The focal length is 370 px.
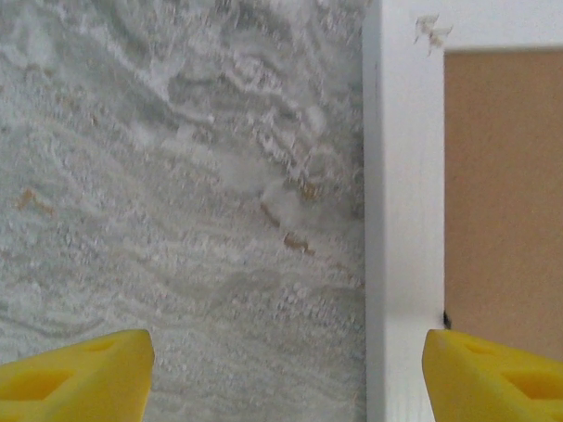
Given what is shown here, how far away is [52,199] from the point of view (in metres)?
0.132

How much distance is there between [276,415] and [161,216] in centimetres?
8.6

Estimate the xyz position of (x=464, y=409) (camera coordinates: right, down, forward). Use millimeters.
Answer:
(37, 40, 72)

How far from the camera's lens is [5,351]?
0.445 ft

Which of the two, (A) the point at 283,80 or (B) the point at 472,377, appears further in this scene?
(A) the point at 283,80

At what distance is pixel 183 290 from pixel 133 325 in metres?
0.023

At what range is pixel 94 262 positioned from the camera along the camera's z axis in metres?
0.133

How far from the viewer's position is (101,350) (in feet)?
0.256

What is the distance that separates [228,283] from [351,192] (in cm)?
5.5

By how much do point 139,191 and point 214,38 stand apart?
0.199ft

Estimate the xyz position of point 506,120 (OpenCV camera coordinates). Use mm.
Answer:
(81, -32, 129)

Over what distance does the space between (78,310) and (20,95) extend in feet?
0.264

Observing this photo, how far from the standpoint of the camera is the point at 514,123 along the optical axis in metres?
0.129

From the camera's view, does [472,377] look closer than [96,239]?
Yes

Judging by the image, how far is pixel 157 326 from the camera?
0.134 meters

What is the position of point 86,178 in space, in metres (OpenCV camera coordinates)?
(-0.071, -0.012, 0.131)

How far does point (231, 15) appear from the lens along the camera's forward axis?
128mm

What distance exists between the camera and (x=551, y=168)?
0.130 meters

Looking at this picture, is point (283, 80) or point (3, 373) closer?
point (3, 373)

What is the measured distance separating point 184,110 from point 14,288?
9.2cm

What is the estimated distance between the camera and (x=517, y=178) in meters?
0.130
